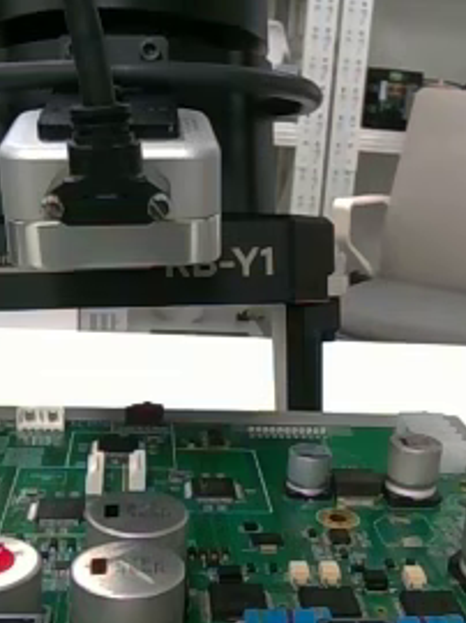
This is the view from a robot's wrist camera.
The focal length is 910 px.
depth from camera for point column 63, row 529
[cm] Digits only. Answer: 19.5
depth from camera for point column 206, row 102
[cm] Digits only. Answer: 24.1
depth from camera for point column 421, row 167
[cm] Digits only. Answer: 254.9
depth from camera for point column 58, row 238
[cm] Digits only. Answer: 18.2
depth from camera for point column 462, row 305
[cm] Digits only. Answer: 227.4
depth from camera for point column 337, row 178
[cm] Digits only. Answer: 282.2
